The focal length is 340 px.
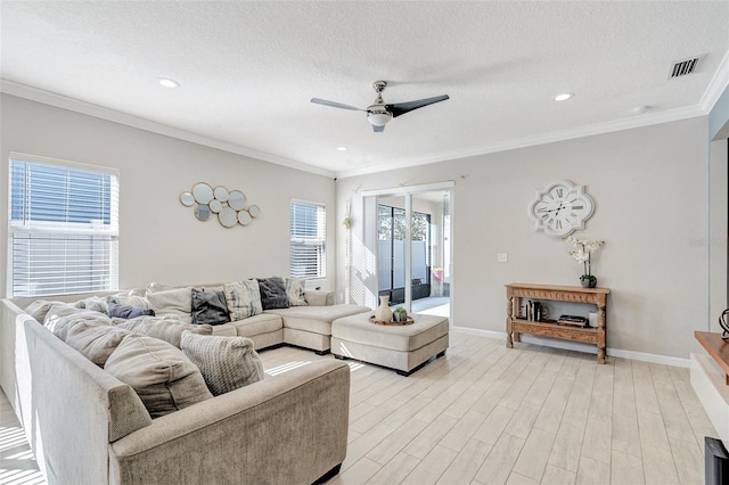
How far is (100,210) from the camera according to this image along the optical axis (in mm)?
3725

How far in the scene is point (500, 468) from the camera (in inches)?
79.0

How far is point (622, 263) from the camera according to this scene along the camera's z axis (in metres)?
4.02

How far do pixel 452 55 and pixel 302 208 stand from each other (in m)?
4.05

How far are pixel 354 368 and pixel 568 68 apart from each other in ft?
11.3

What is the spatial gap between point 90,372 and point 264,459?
2.44 feet

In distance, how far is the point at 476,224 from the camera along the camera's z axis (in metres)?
5.09

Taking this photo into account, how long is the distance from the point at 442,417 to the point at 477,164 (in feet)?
12.1

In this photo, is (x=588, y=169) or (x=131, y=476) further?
(x=588, y=169)

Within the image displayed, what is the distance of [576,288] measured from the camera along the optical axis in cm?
402

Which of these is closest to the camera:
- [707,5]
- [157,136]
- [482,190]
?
[707,5]

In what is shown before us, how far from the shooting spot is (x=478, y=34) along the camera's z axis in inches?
93.7

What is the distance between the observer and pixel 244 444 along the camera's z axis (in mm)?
1344

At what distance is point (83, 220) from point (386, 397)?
357 centimetres

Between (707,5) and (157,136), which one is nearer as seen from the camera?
(707,5)

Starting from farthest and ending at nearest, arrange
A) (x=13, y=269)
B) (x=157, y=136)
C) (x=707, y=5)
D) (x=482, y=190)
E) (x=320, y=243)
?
(x=320, y=243) > (x=482, y=190) > (x=157, y=136) > (x=13, y=269) > (x=707, y=5)

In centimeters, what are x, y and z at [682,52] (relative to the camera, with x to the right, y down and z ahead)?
(242, -144, 261)

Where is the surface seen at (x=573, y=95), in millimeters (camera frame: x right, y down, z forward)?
(2044, -1442, 3354)

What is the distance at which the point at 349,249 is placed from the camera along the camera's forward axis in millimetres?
6566

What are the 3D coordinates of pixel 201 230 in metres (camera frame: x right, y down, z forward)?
(-2.20, -0.16, 4.61)

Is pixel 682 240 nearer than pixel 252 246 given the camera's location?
Yes

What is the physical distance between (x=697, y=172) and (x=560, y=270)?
1684 millimetres

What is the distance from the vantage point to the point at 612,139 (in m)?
4.11
